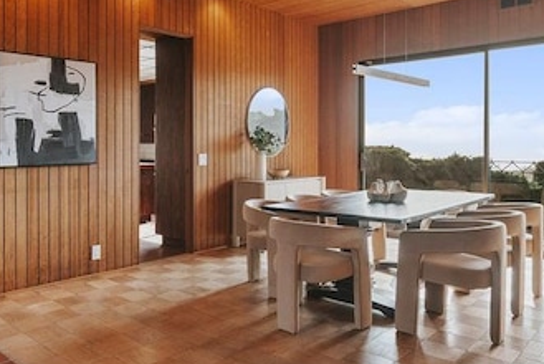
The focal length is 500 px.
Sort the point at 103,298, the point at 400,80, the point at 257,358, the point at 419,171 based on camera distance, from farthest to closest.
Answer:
the point at 419,171, the point at 400,80, the point at 103,298, the point at 257,358

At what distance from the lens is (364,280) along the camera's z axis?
3.61 meters

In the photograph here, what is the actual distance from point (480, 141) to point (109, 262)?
190 inches

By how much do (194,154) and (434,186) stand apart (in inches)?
133

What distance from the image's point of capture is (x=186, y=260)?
542 centimetres

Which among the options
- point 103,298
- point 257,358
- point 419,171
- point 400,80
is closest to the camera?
point 257,358

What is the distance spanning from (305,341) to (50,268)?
2.37 meters

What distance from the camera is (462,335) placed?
3.72 m

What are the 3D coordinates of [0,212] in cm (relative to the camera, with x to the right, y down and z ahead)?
(-226, 26, 382)

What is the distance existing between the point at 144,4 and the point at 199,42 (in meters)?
0.89

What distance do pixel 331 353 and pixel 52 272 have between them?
2.56 metres

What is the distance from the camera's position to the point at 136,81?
4.88m

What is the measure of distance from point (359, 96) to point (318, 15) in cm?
134

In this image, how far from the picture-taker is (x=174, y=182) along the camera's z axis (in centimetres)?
600

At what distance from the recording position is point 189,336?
3319 millimetres

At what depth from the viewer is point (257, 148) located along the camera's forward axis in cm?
650

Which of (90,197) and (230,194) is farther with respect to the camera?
(230,194)

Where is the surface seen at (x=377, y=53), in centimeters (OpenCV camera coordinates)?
(144, -184, 745)

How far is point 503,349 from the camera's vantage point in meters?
3.50

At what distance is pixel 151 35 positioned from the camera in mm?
5525

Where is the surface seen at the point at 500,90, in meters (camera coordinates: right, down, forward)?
(2.70, -1.15, 6.73)

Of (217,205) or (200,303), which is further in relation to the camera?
(217,205)

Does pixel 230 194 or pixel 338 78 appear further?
pixel 338 78
